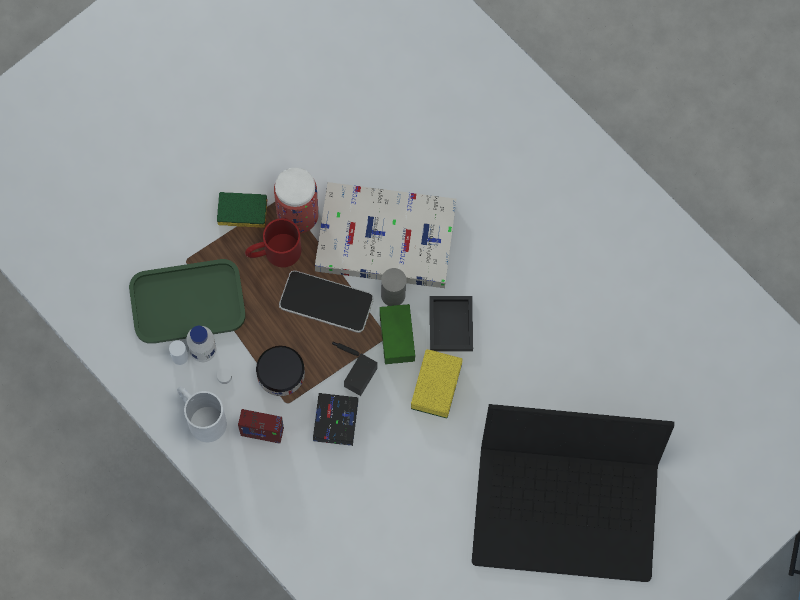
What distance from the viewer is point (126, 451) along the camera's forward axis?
14.084 feet

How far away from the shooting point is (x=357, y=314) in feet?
11.700

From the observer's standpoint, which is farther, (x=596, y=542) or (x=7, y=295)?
(x=7, y=295)

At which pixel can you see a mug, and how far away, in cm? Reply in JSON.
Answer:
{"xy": [279, 243], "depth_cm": 360.8}

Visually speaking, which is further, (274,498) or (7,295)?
(7,295)

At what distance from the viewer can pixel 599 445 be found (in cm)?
342.8

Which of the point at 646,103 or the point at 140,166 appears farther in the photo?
the point at 646,103

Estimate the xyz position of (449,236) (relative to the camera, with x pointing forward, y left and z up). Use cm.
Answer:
(358.7, -8.9, 11.4)

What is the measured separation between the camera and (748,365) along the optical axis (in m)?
3.560

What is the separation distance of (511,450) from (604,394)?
0.655 feet

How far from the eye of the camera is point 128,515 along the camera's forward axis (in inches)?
167.36

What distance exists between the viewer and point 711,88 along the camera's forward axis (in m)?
4.570

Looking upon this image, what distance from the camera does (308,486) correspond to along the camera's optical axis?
3.481 meters

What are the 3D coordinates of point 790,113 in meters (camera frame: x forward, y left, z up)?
(4.554, -0.890, 0.425)

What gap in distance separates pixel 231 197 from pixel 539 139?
1.894 feet

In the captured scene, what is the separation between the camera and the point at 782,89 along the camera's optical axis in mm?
4572

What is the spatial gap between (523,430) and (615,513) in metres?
0.230

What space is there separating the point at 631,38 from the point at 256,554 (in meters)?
1.744
